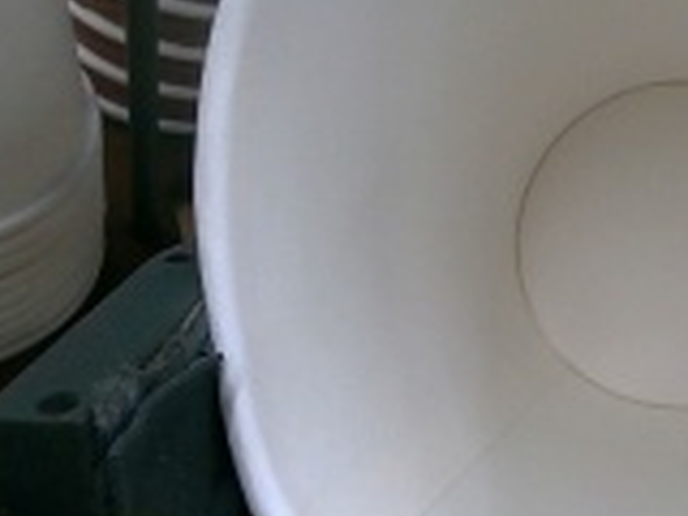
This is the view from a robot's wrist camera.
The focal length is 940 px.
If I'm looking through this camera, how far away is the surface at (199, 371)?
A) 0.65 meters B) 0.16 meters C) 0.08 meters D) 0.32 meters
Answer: C)
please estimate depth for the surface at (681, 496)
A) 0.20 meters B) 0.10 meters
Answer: B)
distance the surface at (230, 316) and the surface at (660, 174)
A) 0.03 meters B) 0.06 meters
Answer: B)
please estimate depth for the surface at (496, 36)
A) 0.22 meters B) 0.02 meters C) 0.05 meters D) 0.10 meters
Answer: D)
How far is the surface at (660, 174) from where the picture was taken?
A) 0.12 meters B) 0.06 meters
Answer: A)
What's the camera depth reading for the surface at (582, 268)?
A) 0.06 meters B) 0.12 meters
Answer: B)
